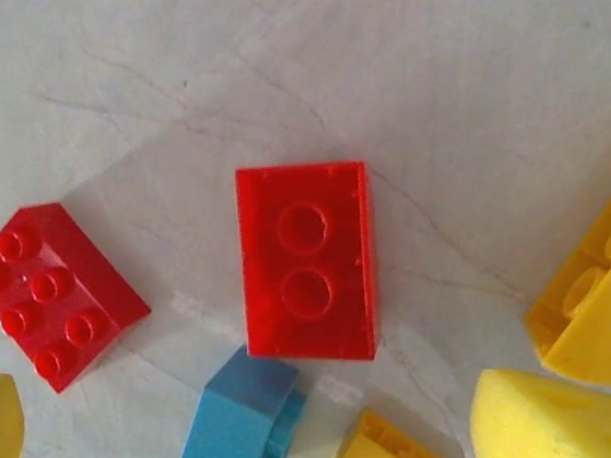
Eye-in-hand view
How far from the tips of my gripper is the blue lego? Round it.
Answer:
0.06 m
